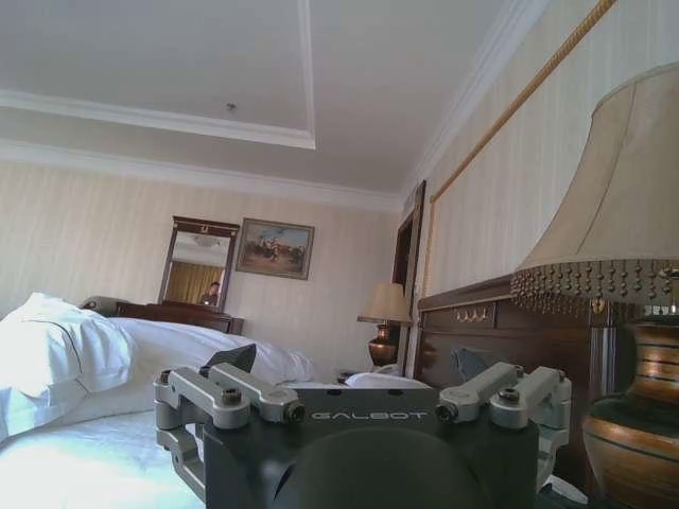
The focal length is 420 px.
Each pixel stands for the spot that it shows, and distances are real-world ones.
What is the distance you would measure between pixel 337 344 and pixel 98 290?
2.62m

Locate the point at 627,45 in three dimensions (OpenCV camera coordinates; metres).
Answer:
(0.761, -0.552, 1.076)

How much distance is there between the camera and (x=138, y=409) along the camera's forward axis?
4.156ft

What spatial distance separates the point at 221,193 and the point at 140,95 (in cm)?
139.6

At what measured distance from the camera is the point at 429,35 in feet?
7.12

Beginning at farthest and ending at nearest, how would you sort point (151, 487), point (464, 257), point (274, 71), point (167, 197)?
point (167, 197) → point (274, 71) → point (464, 257) → point (151, 487)

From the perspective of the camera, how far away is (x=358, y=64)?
2.49 m

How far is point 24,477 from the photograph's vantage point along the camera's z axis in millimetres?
812

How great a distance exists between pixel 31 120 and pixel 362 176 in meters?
3.25

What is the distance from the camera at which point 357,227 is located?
4614 mm

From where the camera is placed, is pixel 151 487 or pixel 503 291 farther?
pixel 503 291

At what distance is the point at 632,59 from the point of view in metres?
1.05

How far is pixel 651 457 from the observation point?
1.569 feet

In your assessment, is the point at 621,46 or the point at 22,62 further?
the point at 22,62

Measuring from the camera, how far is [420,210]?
11.443 ft

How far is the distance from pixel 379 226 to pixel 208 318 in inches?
80.45

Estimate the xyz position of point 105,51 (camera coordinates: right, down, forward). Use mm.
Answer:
(-1613, -1445, 2895)

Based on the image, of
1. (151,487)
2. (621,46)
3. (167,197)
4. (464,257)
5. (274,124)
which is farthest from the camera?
(167,197)

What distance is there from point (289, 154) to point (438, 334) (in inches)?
93.92

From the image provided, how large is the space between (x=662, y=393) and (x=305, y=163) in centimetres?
384.6

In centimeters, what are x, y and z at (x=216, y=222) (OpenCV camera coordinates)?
(-127.6, -37.5, 449.0)

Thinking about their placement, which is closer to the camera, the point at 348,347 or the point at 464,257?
the point at 464,257

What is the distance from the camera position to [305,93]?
3.10m
